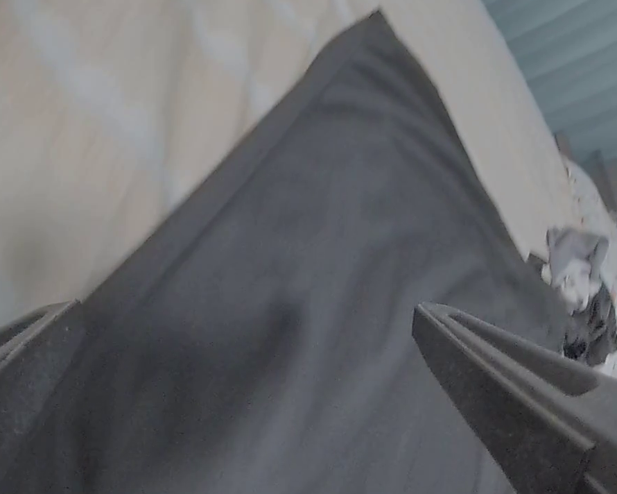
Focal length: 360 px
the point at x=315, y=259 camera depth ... 0.180 metres
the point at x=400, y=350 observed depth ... 0.226 metres
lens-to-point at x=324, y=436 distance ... 0.173 metres
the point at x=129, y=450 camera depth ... 0.108 metres
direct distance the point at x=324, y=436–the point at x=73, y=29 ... 0.209 metres
